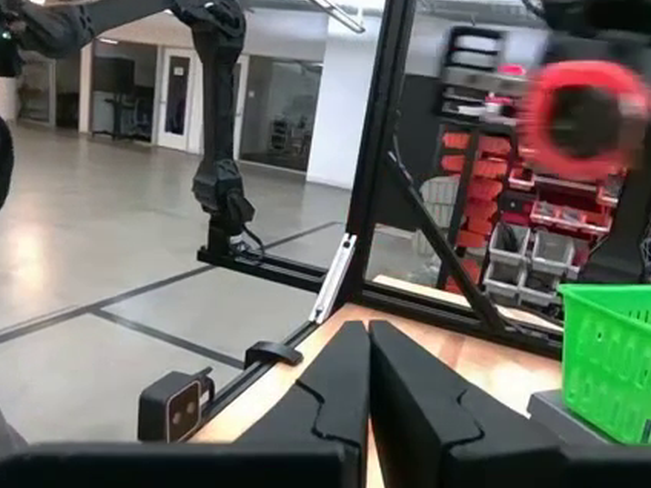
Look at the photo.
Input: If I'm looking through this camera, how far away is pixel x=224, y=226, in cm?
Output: Pixel x=224, y=226 sits about 89.1 centimeters away.
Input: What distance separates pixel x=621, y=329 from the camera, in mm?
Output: Roughly 215 millimeters.
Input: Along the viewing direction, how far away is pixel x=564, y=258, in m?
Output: 2.083 meters, roughly.
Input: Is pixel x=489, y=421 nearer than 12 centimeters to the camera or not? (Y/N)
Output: Y
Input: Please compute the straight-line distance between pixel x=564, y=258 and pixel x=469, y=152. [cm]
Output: Around 78.3 centimeters, point to point.
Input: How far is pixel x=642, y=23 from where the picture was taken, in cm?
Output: Its depth is about 28.0 centimeters.
